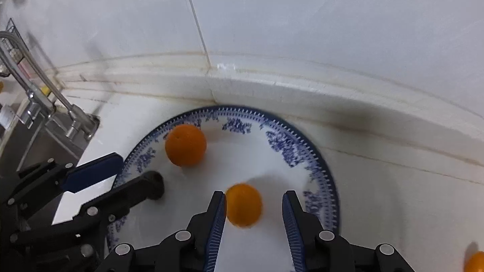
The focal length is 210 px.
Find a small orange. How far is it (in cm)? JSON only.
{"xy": [243, 205], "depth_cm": 14.4}
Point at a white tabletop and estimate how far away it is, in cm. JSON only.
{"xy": [402, 196], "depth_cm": 15.7}
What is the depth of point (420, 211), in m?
0.144
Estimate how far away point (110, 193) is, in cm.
10.6
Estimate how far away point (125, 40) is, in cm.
20.7
